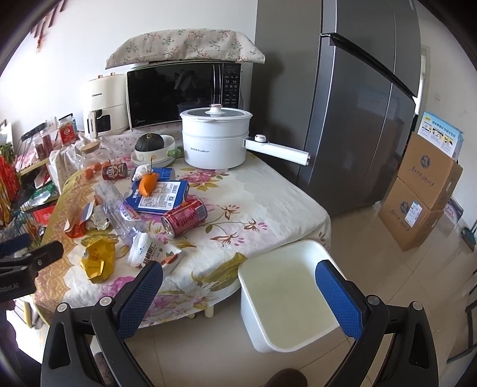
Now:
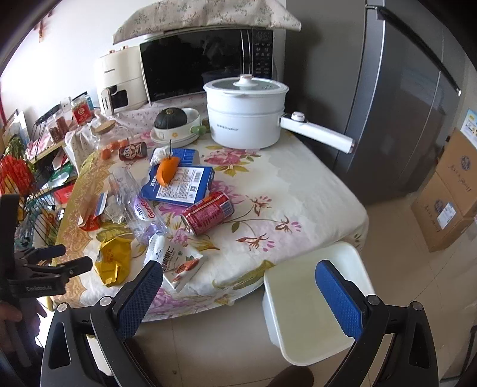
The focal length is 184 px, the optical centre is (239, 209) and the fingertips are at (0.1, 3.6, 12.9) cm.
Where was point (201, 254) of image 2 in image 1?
[179, 250]
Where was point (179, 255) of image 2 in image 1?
[160, 251]
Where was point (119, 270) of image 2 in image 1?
[105, 266]
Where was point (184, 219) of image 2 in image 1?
[164, 221]
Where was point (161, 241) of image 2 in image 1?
[144, 238]
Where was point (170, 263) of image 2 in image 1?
[152, 258]
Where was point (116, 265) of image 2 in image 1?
[102, 262]
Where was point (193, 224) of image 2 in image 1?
[173, 223]
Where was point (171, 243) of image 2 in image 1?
[154, 240]
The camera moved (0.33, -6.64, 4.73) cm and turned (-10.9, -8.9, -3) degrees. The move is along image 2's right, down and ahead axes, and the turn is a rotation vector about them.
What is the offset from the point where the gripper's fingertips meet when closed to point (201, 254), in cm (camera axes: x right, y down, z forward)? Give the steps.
In image 1: (179, 250)
Lens distortion: small
Without the rotation = (179, 250) rotated by (10.9, 8.9, 3) degrees = (209, 211)
Parallax in y = 211 − 254 = -43 px
Pixels from centre = 211 − 209 = 2 px
Depth = (focal length × move down − pixels from centre × move ahead) / parallax = (184 × (-6.64) − 2 × 4.73) / (-43) = (-1221.76 − 9.46) / (-43) = -1231.22 / (-43) = 28.6 cm
Right of the camera ≈ -6.2 cm
Down from the camera ≈ 7.3 cm
Offset = (right, down, depth) − fingertips = (-6.2, 7.3, 28.6) − (0.1, 3.6, 12.9) = (-6.3, 3.7, 15.7) cm
Between the fingers? no
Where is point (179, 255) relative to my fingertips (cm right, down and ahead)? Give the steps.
In image 1: (160, 251)
Lens distortion: small
Without the rotation = (160, 251) rotated by (10.9, 8.9, 3) degrees = (192, 211)
Parallax in y = 211 − 255 = -44 px
Pixels from centre = 211 − 209 = 2 px
Depth = (focal length × move down − pixels from centre × move ahead) / parallax = (184 × (-6.64) − 2 × 4.73) / (-44) = (-1221.76 − 9.46) / (-44) = -1231.22 / (-44) = 28.0 cm
Right of the camera ≈ -9.8 cm
Down from the camera ≈ 7.4 cm
Offset = (right, down, depth) − fingertips = (-9.8, 7.4, 28.0) − (0.1, 3.6, 12.9) = (-9.9, 3.8, 15.1) cm
Between the fingers? no
